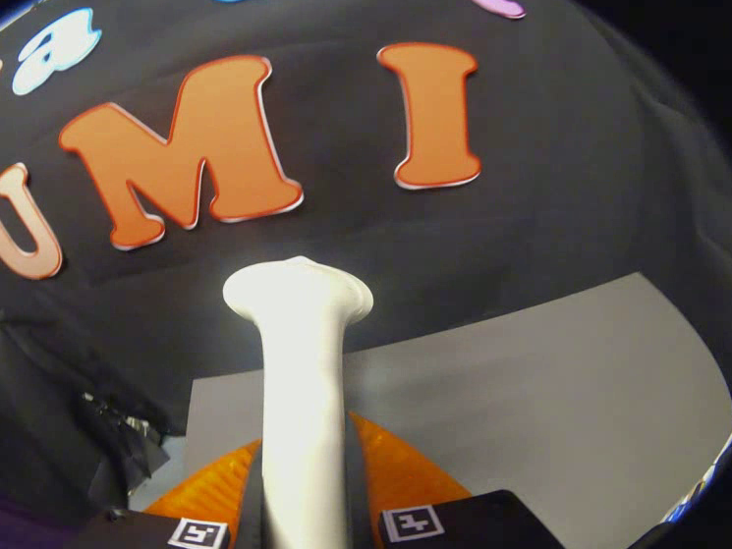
- Depth to the small square black-and-white marker at (197,534), please. Report lengths in m. A rough figure will do.
- It's 0.04 meters away.
- Depth to the grey tabletop at (554,406), please. Report lengths in m. A rough figure will do.
- It's 0.20 meters away.
- Depth to the garment steamer at (299,406), please. Report lengths in m. A rough figure will do.
- It's 0.11 meters away.
- Depth to the point at (137,194), please. Report lengths in m. A rough figure will do.
- It's 0.44 meters away.
- Depth to the point at (143,253), please. Report lengths in m. A rough figure will do.
- It's 0.52 meters away.
- Depth to the point at (422,101), please. Report lengths in m. A rough figure will do.
- It's 0.44 meters away.
